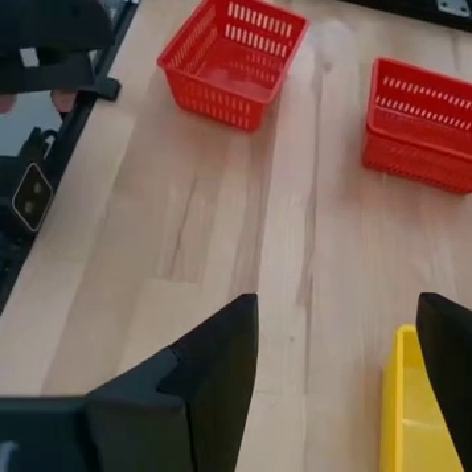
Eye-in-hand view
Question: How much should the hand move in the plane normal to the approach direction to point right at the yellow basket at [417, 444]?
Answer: About 3.1 inches to the right and 7.8 inches down.

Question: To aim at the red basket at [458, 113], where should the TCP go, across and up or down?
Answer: Shift 6.8 inches to the right and 0.7 inches up.

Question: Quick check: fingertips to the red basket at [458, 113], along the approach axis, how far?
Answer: That'd be 16.1 inches.

